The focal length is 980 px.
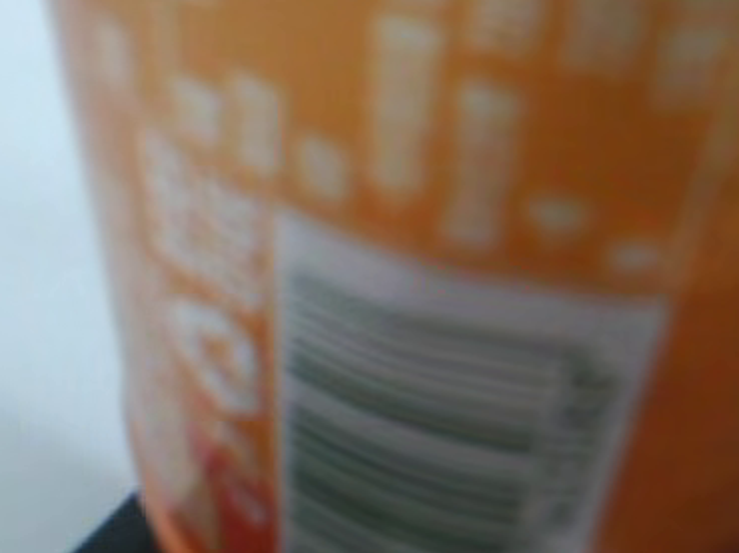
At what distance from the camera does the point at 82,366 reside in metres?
0.226

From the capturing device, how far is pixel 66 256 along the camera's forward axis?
0.251m

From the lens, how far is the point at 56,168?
10.92 inches

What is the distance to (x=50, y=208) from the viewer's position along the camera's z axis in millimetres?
265

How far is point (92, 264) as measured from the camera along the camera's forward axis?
0.250 metres

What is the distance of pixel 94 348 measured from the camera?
0.755ft

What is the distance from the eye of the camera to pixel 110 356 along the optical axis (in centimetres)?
22.8

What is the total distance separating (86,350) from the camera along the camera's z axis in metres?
0.229

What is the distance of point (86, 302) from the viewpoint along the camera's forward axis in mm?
240
